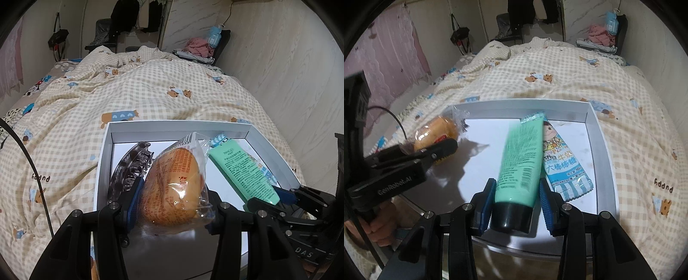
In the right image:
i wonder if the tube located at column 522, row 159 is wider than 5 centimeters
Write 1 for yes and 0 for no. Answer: 0
